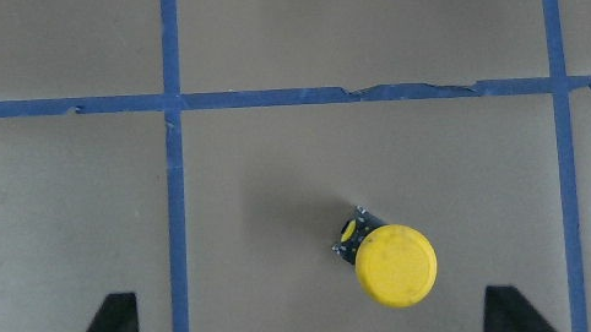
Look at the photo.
The estimated width of the yellow button at 397,259 is 4 cm.
From the lens, the yellow button at 397,259 is about 25 cm away.
